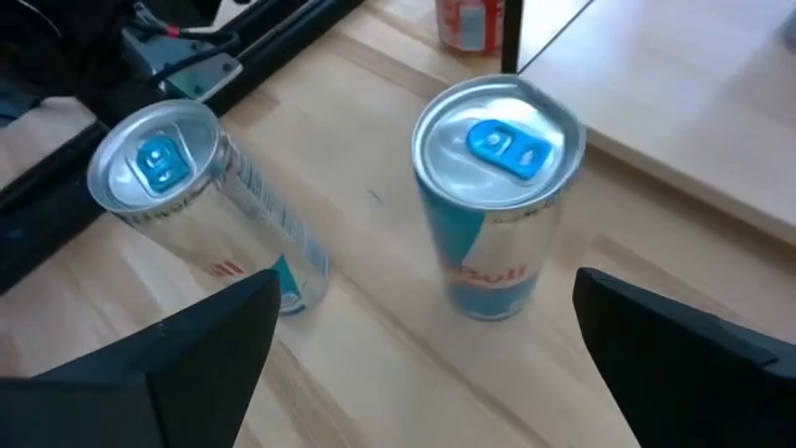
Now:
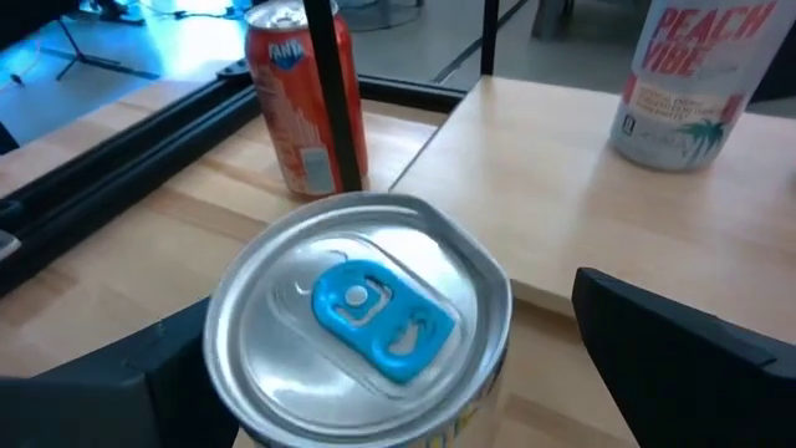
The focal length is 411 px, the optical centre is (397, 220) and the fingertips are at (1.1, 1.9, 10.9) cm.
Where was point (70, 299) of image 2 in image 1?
[277, 114]
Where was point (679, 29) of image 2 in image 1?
out of view
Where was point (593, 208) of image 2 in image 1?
[732, 93]
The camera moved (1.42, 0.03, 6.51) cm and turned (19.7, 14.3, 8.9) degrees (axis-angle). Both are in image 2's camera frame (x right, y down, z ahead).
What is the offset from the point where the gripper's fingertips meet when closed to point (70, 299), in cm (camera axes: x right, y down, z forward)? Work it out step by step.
In image 1: (277, 114)
Lens distortion: small
Corrected for the turn = (277, 114) rotated by (-19.7, -14.3, -8.9) degrees = (152, 284)
Shift in x = 152 - 70 = 82 px
Pixels from centre = 152 - 397 = -245 px
Depth = (focal length * move right - pixels from centre * move ahead) / shift = (411 * 1.42 - (-245) * 6.51) / 82 = (583.62 - (-1594.95)) / 82 = 2178.57 / 82 = 26.6 cm
Right of the camera: about -21.5 cm
Down from the camera: about 5.1 cm
Offset = (right, down, depth) - fingertips = (-21.5, 5.1, 26.6) - (1.1, 1.9, 10.9) = (-22.6, 3.2, 15.7) cm
Is that point where the fingertips would close? no
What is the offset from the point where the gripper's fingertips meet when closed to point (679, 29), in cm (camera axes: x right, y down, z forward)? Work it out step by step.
In image 1: out of view, so can't triangulate
Estimated depth: about 18.7 cm
Right of the camera: about 13.0 cm
Down from the camera: about -8.8 cm
Offset = (right, down, depth) - fingertips = (13.0, -8.8, 18.7) - (1.1, 1.9, 10.9) = (11.9, -10.7, 7.8) cm
Is that point where the fingertips would close? no
